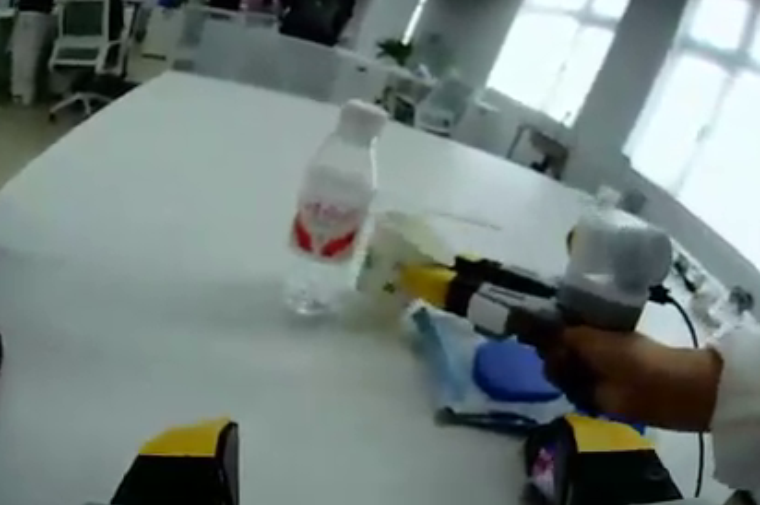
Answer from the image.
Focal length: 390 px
How wide do my fingers need to spread to hold the red-and-white label? Roughly is fine. Tell me briefly. Answer: 5 centimeters wide.
Along the viewing direction, how far away is the red-and-white label? Roughly is fine. Tell me briefly. Answer: 28 centimeters from the camera.
How far does the camera sit from the white cap? Roughly is fine. Tell me briefly. Answer: Roughly 25 centimeters from the viewpoint.
Let me check the distance from the white cap at (364, 118) to the red-and-white label at (327, 229). Roughly is fine. Tell me briefly. Answer: Somewhere around 8 centimeters.
